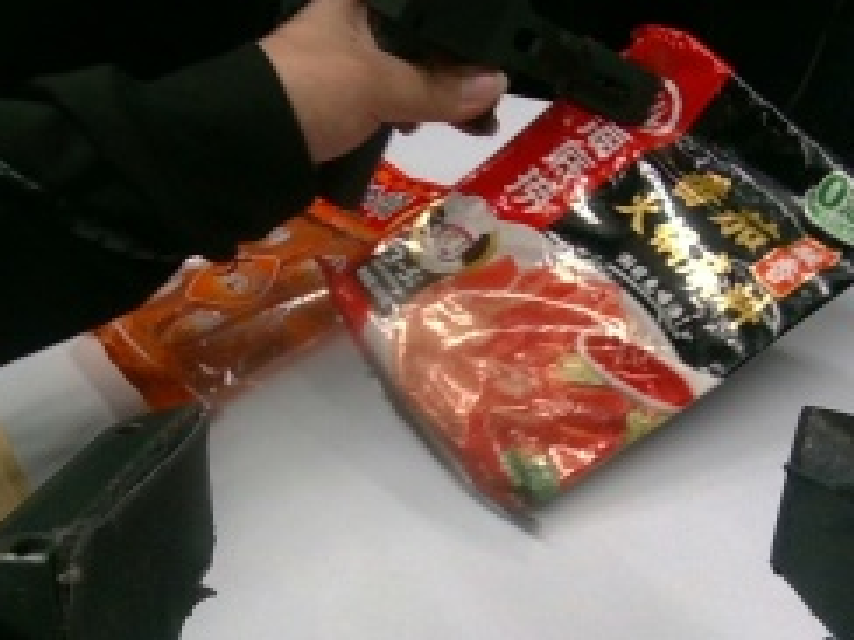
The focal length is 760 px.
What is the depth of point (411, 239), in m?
0.359
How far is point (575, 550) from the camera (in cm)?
28.9
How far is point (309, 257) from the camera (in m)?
0.478
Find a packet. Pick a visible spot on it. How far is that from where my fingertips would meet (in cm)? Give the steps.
Where the fingertips would meet: pixel (478, 459), depth ~ 11.2 cm
Packet: pixel (617, 260), depth ~ 32.0 cm
Forward = object depth - fingertip depth = 32.0 - 11.2 = 20.8 cm
Right of the fingertips ~ 7.5 cm
Down from the fingertips ~ -7.2 cm
Total distance = sqrt(forward**2 + right**2 + down**2) = sqrt(20.8**2 + 7.5**2 + (-7.2)**2) = 23.3 cm
